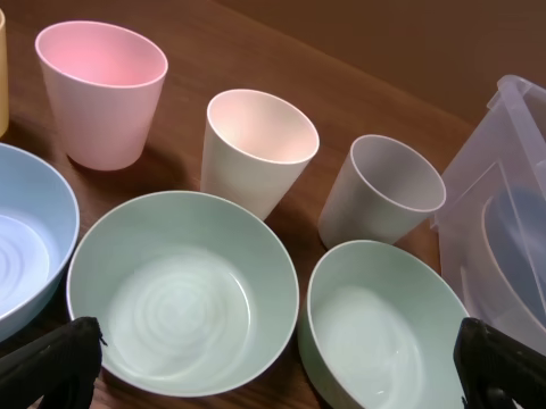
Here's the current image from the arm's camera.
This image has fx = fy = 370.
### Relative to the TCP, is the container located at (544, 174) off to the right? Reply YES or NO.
YES

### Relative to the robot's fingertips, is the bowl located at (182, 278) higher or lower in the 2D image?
In the 2D image, the bowl located at (182, 278) appears higher than the robot's fingertips.

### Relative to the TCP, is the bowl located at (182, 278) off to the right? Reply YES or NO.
NO

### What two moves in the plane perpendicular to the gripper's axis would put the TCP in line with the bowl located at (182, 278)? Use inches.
It's 2.5 inches left and 3.1 inches down.

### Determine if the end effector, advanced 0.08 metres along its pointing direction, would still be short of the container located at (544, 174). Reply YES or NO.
YES

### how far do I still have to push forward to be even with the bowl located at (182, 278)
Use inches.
Looks like 4.9 inches.

